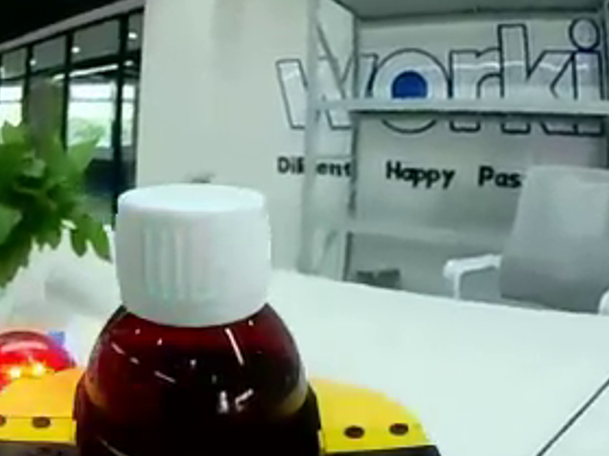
Input: Which has more distance from the camera: the dark brown medicine bottle at (195, 437) or the spot at pixel (518, 177)?
Output: the spot at pixel (518, 177)
Input: Using depth, how far is the dark brown medicine bottle at (195, 437) from the spot at pixel (249, 140)? In centimetres, please.
Output: approx. 304 cm
Input: Who's closer to the camera, the spot at pixel (249, 140) or the spot at pixel (557, 22)?
Output: the spot at pixel (557, 22)
Input: From the camera, how far is the spot at pixel (356, 81)? In centimetres, please.
Output: approx. 261 cm
Input: The spot at pixel (64, 42) or the spot at pixel (278, 110): which one is nearer the camera?
Output: the spot at pixel (278, 110)
Input: What's the range from the camera to the spot at pixel (533, 448)? In centimetres, please.
Output: approx. 40 cm
Input: Judging from the image, how far is the spot at pixel (64, 42) from the spot at pixel (278, 110)? In centimetres, please.
Output: approx. 342 cm
Input: Give an estimate of the distance between the spot at pixel (557, 22) and the spot at pixel (356, 81). In centimetres, please.
Output: approx. 124 cm
